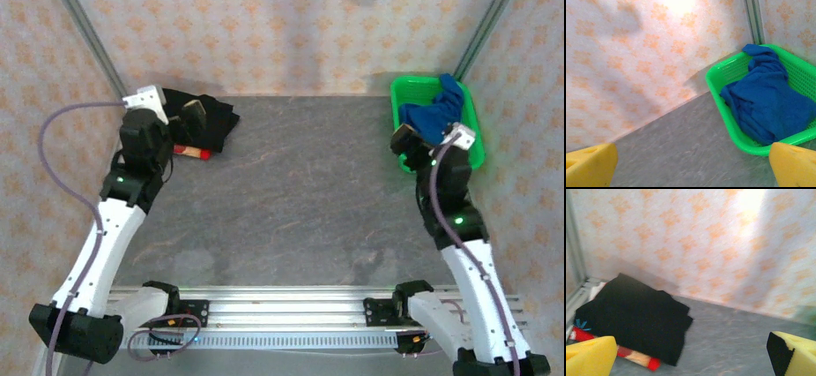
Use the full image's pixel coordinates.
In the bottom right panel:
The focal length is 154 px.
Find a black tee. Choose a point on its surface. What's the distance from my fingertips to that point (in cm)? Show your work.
Where the fingertips would meet: pixel (691, 339), depth ≈ 9.4 cm
Black tee: pixel (636, 317), depth ≈ 40.8 cm
Forward = object depth - fingertip depth = 40.8 - 9.4 = 31.4 cm
Right of the fingertips ≈ -14.1 cm
Down from the fingertips ≈ 5.8 cm
Distance = sqrt(forward^2 + right^2 + down^2) = sqrt(31.4^2 + (-14.1)^2 + 5.8^2) = 34.9 cm
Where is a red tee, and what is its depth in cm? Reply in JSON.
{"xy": [640, 358], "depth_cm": 37.8}
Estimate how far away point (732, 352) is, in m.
0.489
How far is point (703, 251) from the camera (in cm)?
51.1
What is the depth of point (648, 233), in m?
0.480
